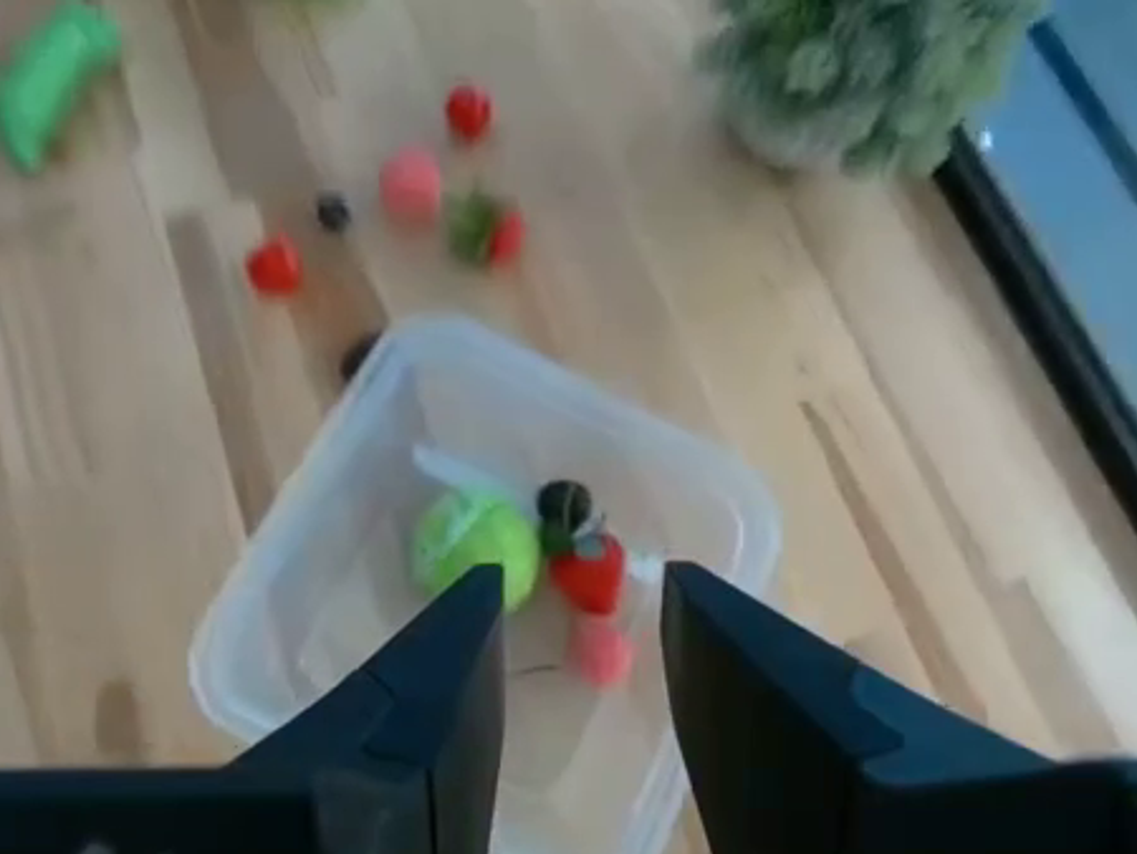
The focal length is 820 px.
(1) Hey, how would you shift the strawberry located at (587, 569) so it ends up where the round green ball located at (476, 531) is? Use the camera's left/right, up/down and forward/back. Measure in m. Round it.
Solution: 0.05 to the left, 0.02 up, 0.02 back
(2) Is the strawberry located at (587, 569) wider than 0.054 m across?
Solution: no
